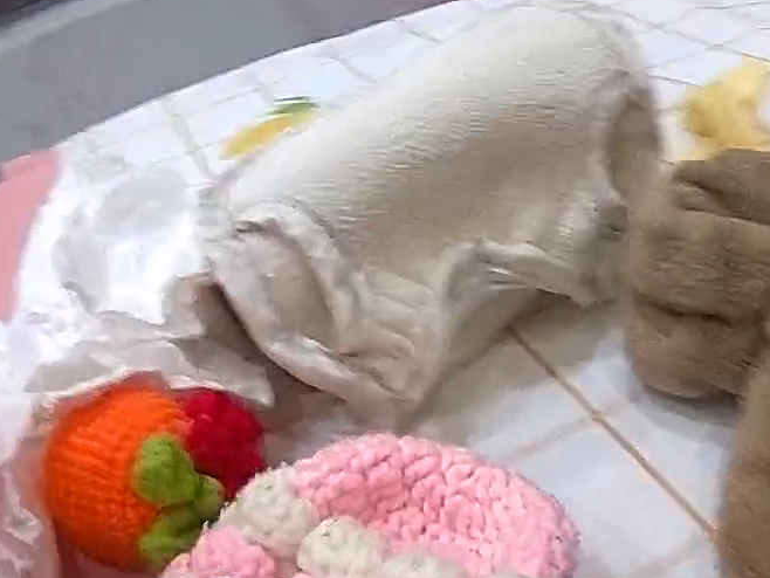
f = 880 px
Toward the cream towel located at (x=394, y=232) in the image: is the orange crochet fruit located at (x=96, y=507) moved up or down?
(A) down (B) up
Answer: B
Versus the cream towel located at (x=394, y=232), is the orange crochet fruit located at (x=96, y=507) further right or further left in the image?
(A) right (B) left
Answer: B
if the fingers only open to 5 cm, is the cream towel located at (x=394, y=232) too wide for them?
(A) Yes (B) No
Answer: A
